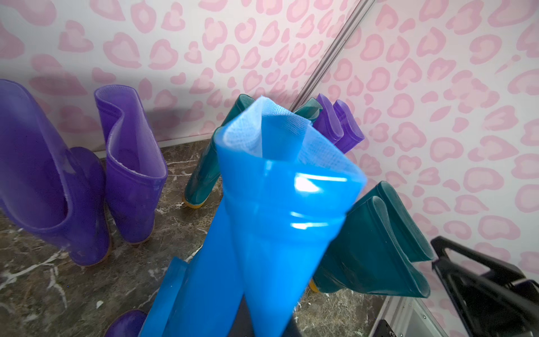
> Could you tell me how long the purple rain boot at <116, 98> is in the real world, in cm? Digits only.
27.2
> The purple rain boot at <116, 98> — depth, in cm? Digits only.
25.8
